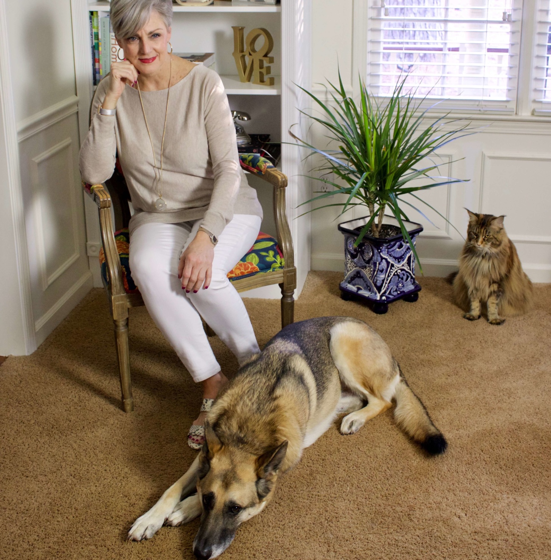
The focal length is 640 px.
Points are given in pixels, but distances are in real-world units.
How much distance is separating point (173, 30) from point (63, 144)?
79cm

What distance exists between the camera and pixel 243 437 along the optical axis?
5.30 ft

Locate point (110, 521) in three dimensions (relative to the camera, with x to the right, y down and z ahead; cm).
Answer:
(-45, 66, 173)

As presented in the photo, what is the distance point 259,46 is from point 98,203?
4.58ft

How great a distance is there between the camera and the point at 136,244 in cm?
210

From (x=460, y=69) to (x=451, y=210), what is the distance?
0.67 meters

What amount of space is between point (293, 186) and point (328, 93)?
1.74ft

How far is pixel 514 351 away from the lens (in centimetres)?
258

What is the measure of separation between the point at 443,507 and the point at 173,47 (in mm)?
2385

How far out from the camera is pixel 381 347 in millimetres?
2135

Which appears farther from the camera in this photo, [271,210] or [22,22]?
[271,210]

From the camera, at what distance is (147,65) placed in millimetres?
2094

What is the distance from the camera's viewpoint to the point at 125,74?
2.07 m

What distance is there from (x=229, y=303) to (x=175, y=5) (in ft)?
4.79

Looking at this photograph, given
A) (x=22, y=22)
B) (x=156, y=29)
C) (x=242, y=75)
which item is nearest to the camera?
(x=156, y=29)

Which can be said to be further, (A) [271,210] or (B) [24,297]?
(A) [271,210]

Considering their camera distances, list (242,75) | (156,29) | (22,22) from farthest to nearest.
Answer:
(242,75) → (22,22) → (156,29)

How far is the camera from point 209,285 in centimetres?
201

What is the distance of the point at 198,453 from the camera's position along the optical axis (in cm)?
196

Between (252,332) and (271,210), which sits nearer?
(252,332)

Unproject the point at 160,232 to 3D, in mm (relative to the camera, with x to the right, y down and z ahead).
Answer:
(-385, -159, 2133)

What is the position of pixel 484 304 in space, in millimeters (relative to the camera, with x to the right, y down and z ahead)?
(980, 116, 2990)

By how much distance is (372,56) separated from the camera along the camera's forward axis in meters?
3.06
